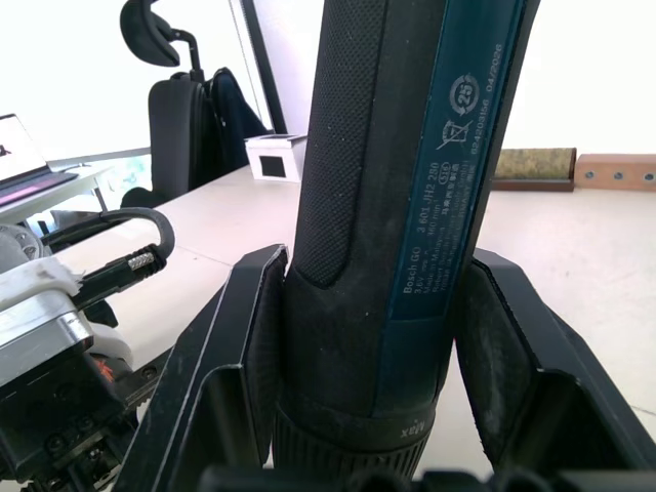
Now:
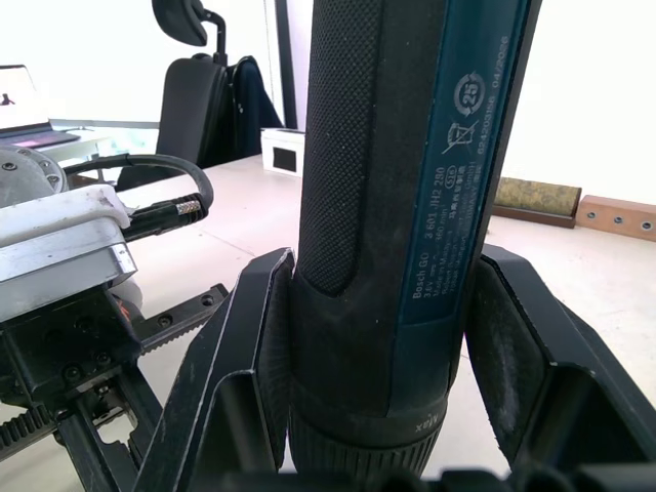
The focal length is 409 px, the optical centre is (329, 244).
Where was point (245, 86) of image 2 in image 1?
[224, 99]
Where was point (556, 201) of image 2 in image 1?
[550, 166]
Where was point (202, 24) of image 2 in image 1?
[171, 44]
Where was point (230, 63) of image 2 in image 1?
[206, 78]
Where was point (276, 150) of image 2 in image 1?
[262, 158]
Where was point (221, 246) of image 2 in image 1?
[216, 267]
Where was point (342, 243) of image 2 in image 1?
moved
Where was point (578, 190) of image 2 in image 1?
[573, 150]
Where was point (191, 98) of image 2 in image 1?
[173, 120]
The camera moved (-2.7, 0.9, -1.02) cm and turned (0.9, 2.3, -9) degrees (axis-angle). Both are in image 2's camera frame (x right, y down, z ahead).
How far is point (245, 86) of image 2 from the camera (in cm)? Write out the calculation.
Same point in image 1: (224, 99)
Lens distortion: small
Without the rotation = (224, 99) rotated by (-0.9, -2.3, 9) degrees = (231, 89)
Shift in x = 231 − 245 = -14 px
Pixels from centre = 231 − 329 = -98 px
Depth = (focal length × move right − pixels from centre × move ahead) ÷ shift = (409 × (-2.7) − (-98) × (-1.02)) ÷ (-14) = (-1104.3 − 99.96) ÷ (-14) = -1204.26 ÷ (-14) = 86.0 cm
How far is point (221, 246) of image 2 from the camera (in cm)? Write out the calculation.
Same point in image 1: (216, 267)
Lens distortion: small
Without the rotation = (216, 267) rotated by (-0.9, -2.3, 9) degrees = (195, 254)
Shift in x = 195 − 221 = -26 px
Pixels from centre = 195 − 329 = -134 px
Depth = (focal length × move right − pixels from centre × move ahead) ÷ shift = (409 × (-2.7) − (-134) × (-1.02)) ÷ (-26) = (-1104.3 − 136.68) ÷ (-26) = -1240.98 ÷ (-26) = 47.7 cm
